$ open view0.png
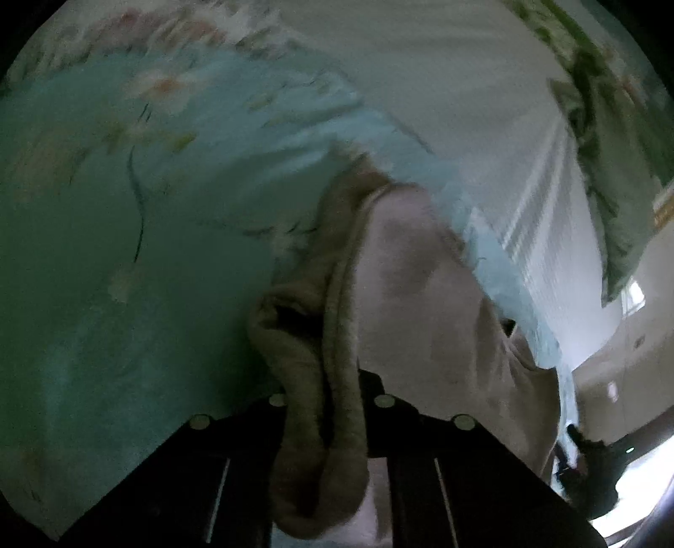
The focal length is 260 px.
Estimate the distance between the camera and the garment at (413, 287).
approximately 19.4 cm
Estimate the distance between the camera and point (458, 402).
approximately 17.3 cm
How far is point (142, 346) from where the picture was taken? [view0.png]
approximately 8.9 cm
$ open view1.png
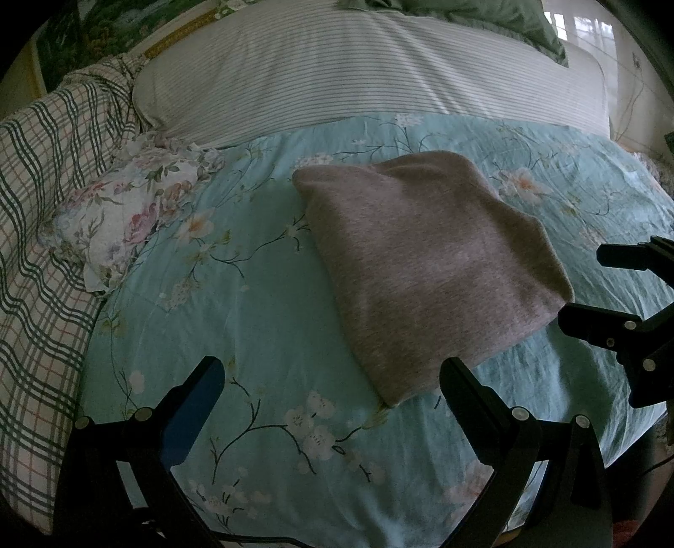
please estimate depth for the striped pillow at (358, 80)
approximately 43.5 cm
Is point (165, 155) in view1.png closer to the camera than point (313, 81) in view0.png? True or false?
false
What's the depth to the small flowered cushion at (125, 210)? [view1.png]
approximately 37.8 cm
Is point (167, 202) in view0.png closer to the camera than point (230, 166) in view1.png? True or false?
true
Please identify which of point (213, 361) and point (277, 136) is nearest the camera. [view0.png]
point (213, 361)
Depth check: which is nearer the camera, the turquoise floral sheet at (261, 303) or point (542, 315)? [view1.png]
point (542, 315)
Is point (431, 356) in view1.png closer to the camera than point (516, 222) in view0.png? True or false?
true
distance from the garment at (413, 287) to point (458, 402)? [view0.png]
approximately 10.1 cm
